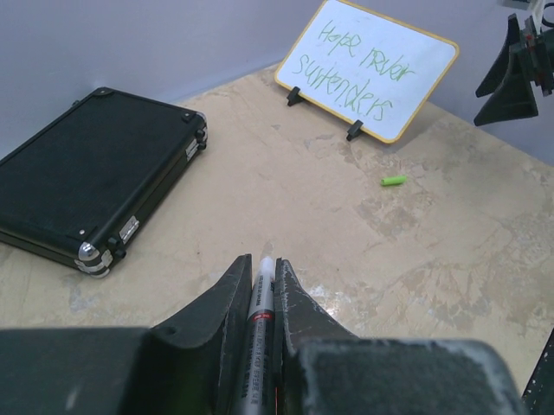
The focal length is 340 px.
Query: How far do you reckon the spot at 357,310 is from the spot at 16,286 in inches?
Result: about 16 inches
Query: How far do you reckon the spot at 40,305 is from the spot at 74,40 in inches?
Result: about 15 inches
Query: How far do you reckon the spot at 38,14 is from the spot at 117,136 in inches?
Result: about 7 inches
